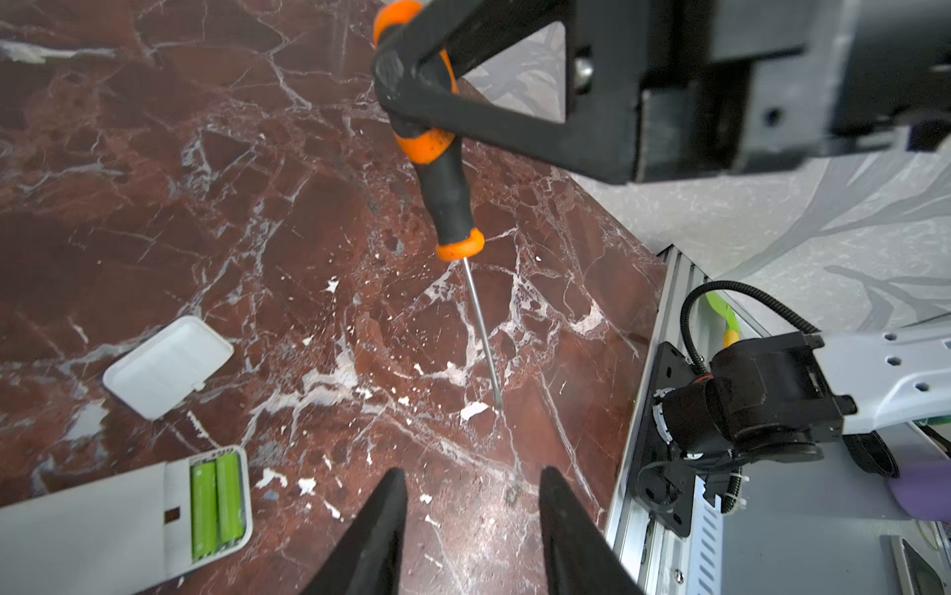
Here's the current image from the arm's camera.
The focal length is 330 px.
> In a mirror-image copy of this photo, is the orange-and-black screwdriver near <447, 196> to the right or left of the face-down remote near <93, 531>?
Left
> If a spotlight sweeping sideways lit the orange-and-black screwdriver near <447, 196> first and then the face-down remote near <93, 531>, which way was it moving, left or right?
Left
> With y measured downward from the top of the image, whose center has the higher y number, the orange-and-black screwdriver near <447, 196> or the face-down remote near <93, 531>?
The face-down remote
